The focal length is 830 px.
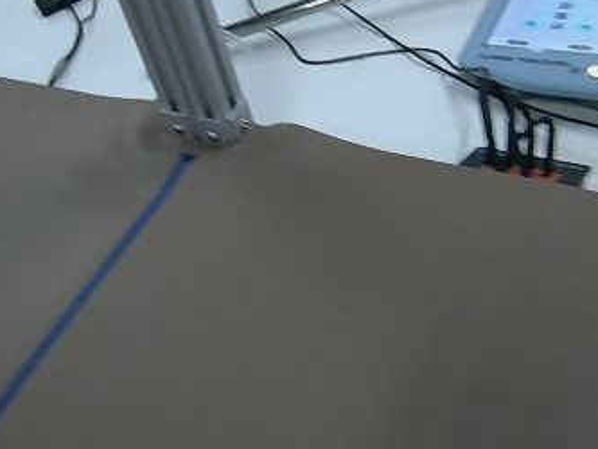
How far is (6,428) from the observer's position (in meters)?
0.469

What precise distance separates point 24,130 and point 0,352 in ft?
0.759

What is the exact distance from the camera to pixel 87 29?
932 millimetres

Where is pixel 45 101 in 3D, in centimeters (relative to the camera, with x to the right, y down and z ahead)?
(-21.9, -10.6, 69.6)

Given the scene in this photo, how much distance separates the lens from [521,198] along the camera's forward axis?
20.70 inches

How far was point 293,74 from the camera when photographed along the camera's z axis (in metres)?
0.801

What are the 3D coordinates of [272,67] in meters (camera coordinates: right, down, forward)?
(-0.027, -0.157, 0.818)

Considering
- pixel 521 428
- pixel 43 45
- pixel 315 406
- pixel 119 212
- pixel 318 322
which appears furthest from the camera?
pixel 43 45

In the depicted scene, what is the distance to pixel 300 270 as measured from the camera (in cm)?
51.2

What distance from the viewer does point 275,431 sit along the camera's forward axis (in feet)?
1.450

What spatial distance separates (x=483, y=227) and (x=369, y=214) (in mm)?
71

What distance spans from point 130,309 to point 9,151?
220 mm

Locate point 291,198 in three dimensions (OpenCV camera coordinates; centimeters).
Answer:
(-0.5, -1.8, 55.8)

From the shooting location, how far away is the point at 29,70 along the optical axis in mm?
891

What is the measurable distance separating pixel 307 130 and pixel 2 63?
47.8 centimetres

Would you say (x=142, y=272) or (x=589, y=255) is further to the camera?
(x=142, y=272)

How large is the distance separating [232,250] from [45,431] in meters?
0.158

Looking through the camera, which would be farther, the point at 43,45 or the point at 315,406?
the point at 43,45

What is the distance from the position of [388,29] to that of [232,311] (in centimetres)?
42.1

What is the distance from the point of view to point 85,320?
1.688 ft

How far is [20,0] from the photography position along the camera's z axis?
3.339 ft

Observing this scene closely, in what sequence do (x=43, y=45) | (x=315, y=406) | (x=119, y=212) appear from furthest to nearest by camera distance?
1. (x=43, y=45)
2. (x=119, y=212)
3. (x=315, y=406)

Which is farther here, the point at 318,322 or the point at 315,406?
the point at 318,322
